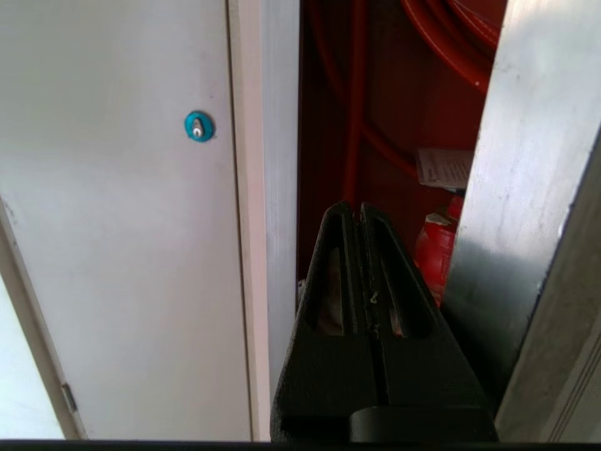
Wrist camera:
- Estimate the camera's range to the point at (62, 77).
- 25.0 in
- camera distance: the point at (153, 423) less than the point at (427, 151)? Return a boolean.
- False
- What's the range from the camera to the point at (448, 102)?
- 19.9 in
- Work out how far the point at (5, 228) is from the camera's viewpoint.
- 31.7 in
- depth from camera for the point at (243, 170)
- 25.3 in
